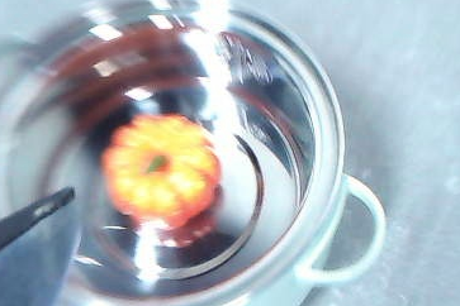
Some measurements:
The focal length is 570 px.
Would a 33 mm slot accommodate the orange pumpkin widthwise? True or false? False
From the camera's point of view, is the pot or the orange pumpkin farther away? The orange pumpkin
